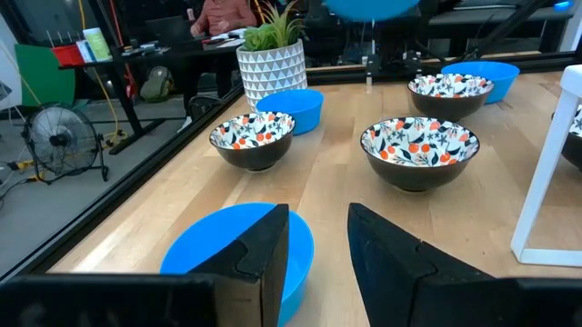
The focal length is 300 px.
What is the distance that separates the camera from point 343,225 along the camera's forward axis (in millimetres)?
307

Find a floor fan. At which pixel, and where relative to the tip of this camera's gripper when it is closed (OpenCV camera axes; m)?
(55,144), offset (-1.691, -0.172, 1.950)

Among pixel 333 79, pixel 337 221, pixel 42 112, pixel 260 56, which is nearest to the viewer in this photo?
pixel 337 221

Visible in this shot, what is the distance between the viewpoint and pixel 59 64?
201.3 centimetres

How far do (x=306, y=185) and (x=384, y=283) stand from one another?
0.990 feet

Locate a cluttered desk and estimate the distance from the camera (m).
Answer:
(173,45), 2.059 m

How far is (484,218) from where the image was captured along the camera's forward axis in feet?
0.945

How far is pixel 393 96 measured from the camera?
23.75 inches

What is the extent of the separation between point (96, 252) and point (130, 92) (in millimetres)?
3535

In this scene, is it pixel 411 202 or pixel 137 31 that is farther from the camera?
pixel 137 31

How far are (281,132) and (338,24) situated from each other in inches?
37.49

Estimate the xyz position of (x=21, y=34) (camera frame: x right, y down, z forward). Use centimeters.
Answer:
(-279.8, -135.4, 300.4)

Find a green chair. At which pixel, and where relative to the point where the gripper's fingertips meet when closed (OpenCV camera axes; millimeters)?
(33, 86), offset (-2780, -869, 2989)

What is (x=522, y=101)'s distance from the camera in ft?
1.667

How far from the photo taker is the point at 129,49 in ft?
6.992

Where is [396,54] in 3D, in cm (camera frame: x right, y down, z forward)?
(23.4, -25.3, 66.3)

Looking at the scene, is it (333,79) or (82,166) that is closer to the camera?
(333,79)

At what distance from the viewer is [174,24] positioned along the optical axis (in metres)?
2.079

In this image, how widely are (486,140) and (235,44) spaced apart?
1.743 meters

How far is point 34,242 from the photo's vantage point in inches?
61.55
